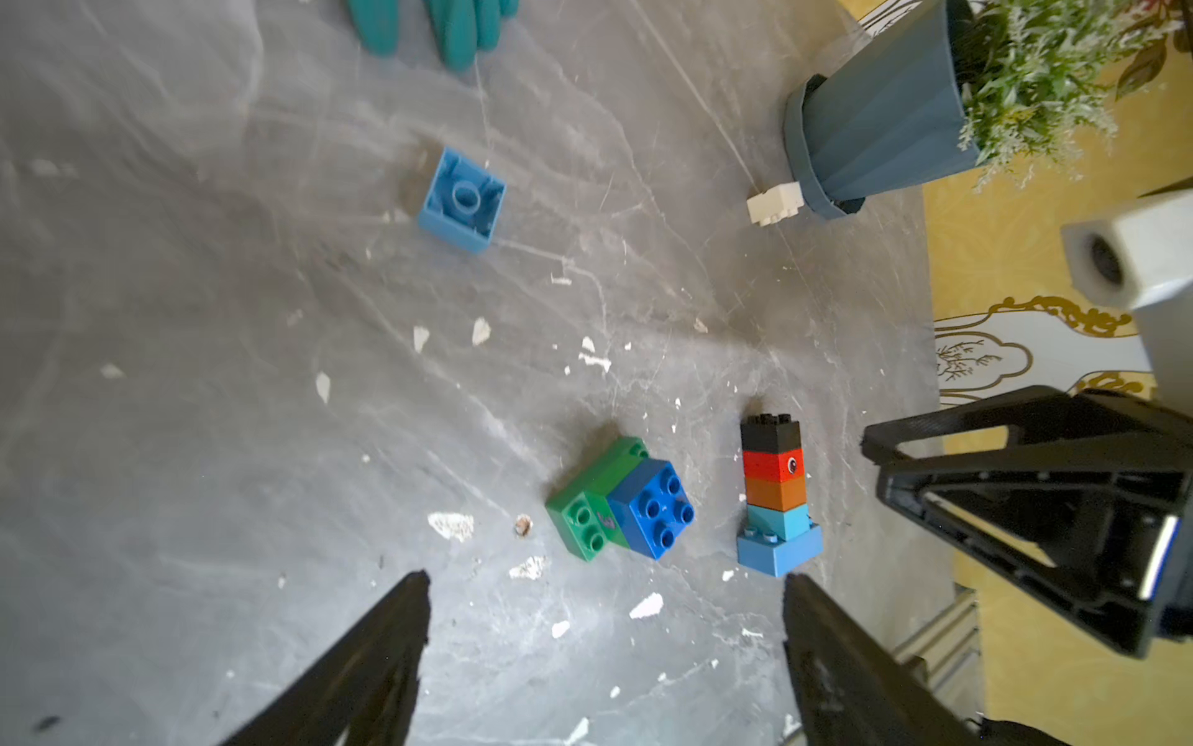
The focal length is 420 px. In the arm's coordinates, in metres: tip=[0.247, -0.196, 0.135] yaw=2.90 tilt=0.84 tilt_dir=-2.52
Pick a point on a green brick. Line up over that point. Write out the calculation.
Green brick: pixel (623, 454)
Spot straight below the gripper: (443, 507)
Error right in the picture ≈ 0.094 m
Error up in the picture ≈ 0.019 m
Picture right, in the arm's axes = (cos(yaw), sin(yaw)) = (cos(2.90), sin(2.90)) = (-0.971, 0.239)
Picture up, in the arm's axes = (-sin(yaw), cos(yaw)) = (-0.239, -0.971)
Move = error right × picture right + error up × picture up = 0.094 × (-0.971, 0.239) + 0.019 × (-0.239, -0.971) = (-0.096, 0.004) m
Target = tip + move = (0.247, -0.196) + (-0.096, 0.004) = (0.151, -0.192) m
Distance to move = √((-0.096)² + 0.004²) = 0.096 m
Lined up to begin with (within 0.02 m)? 0.096 ≥ 0.02, so no
